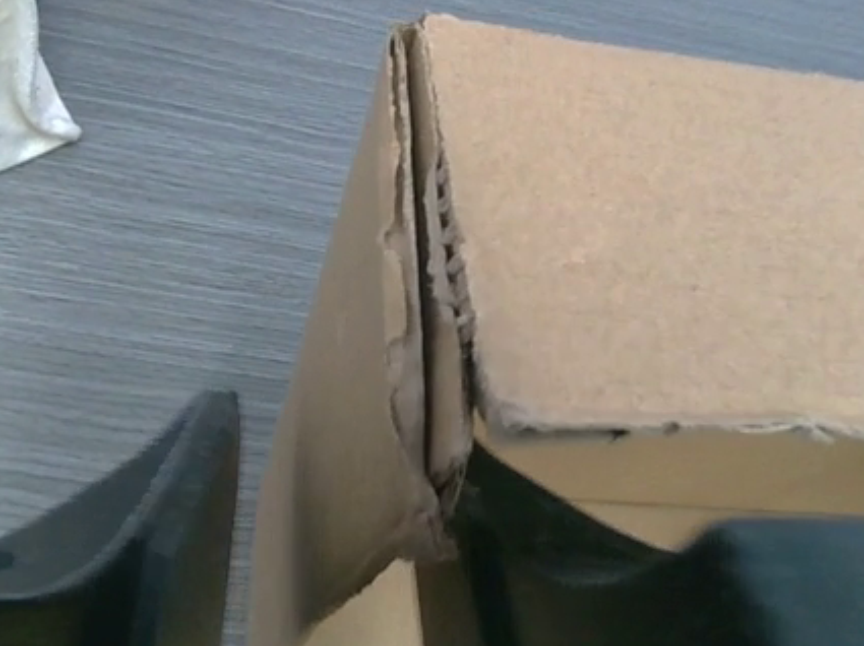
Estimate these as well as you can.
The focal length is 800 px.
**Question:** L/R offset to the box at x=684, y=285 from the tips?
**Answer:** 44 mm to the right

